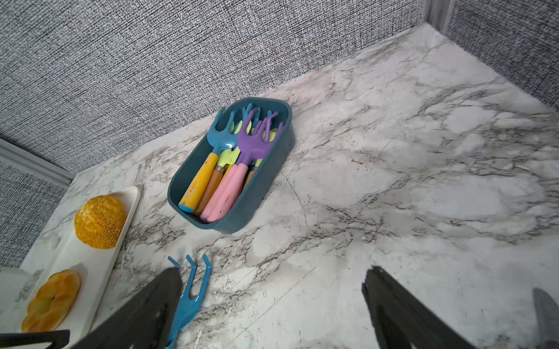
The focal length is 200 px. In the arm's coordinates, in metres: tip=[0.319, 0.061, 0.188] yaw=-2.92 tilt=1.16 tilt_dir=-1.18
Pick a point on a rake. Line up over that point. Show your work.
Rake: pixel (185, 313)
Where the gripper would land: (330, 311)
Offset right in the image ≈ -0.207 m
Offset up in the image ≈ 0.002 m
Image right, in the arm's axes = (cos(yaw), sin(yaw)) = (cos(-2.92), sin(-2.92)) = (-0.976, -0.220)
Image up, in the arm's axes = (-sin(yaw), cos(yaw)) = (0.220, -0.976)
Move = offset right · image right + offset up · image up = -0.207 · (-0.976, -0.220) + 0.002 · (0.220, -0.976) = (0.202, 0.044) m
Target = tip + move = (0.319, 0.061) + (0.202, 0.044) = (0.521, 0.105) m
Length of the move = √(0.202² + 0.044²) = 0.207 m
Lined up already (within 0.02 m)? 0.207 ≥ 0.02, so no
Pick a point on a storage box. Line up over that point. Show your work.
Storage box: pixel (242, 218)
Where the gripper would land: (330, 311)
Offset right in the image ≈ -0.105 m
Offset up in the image ≈ 0.110 m
Image right, in the arm's axes = (cos(yaw), sin(yaw)) = (cos(-2.92), sin(-2.92)) = (-0.976, -0.220)
Image up, in the arm's axes = (-sin(yaw), cos(yaw)) = (0.220, -0.976)
Move = offset right · image right + offset up · image up = -0.105 · (-0.976, -0.220) + 0.110 · (0.220, -0.976) = (0.127, -0.084) m
Target = tip + move = (0.319, 0.061) + (0.127, -0.084) = (0.446, -0.023) m
Length of the move = √(0.127² + (-0.084)²) = 0.152 m
Lined up already (within 0.02 m)? 0.152 ≥ 0.02, so no
